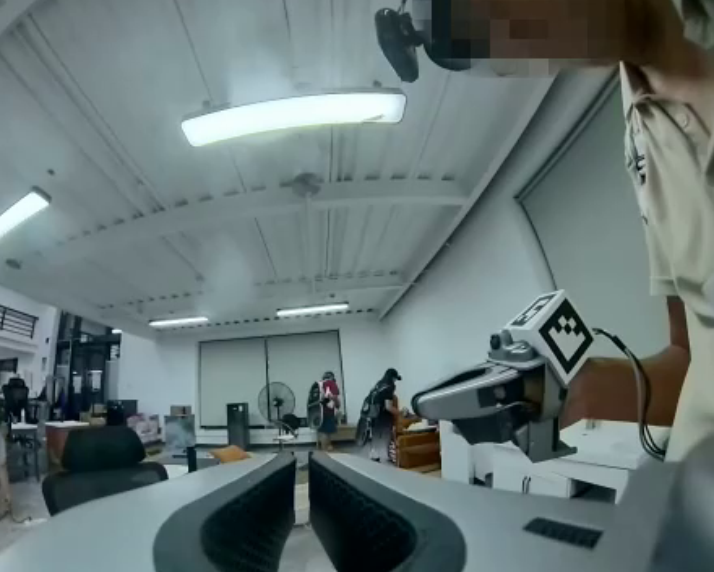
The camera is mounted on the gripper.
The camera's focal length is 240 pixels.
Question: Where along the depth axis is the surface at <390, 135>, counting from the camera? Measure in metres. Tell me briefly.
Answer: Around 1.82 m.

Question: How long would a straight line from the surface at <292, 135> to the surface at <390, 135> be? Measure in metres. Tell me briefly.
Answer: It's about 0.72 m.

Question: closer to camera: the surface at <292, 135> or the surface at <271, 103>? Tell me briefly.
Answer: It's the surface at <271, 103>.

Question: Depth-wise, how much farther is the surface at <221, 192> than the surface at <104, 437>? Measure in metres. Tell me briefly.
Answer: Just about 1.50 m.

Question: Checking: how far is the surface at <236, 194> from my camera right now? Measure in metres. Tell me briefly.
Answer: Close to 2.03 m.

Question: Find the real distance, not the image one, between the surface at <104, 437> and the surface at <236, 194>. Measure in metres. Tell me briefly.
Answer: Straight line: 2.09 m.

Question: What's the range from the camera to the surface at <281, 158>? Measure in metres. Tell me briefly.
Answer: Depth: 1.86 m.

